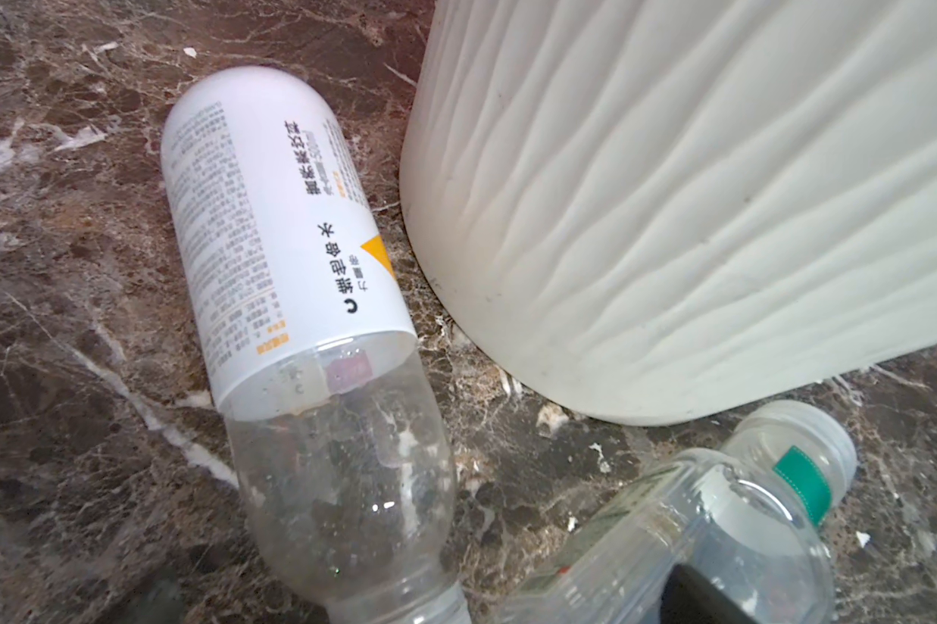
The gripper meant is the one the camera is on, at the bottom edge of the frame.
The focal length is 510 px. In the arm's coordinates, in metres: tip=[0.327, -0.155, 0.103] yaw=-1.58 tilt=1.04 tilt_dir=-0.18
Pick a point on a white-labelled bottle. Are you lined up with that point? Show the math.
White-labelled bottle: pixel (303, 322)
Going straight down, the gripper lands at: (362, 610)
Offset right in the picture ~ -0.025 m
Offset up in the picture ~ 0.064 m
Picture right, in the arm's axes = (cos(yaw), sin(yaw)) = (cos(-1.58), sin(-1.58)) = (-0.009, -1.000)
Picture up, in the arm's axes = (-sin(yaw), cos(yaw)) = (1.000, -0.009)
Move = offset right * picture right + offset up * picture up = -0.025 * (-0.009, -1.000) + 0.064 * (1.000, -0.009) = (0.064, 0.024) m
Goal = tip + move = (0.327, -0.155) + (0.064, 0.024) = (0.391, -0.131) m
Distance to move = sqrt(0.064**2 + 0.024**2) = 0.068 m
Lined up (within 0.02 m)? 0.068 >= 0.02, so no
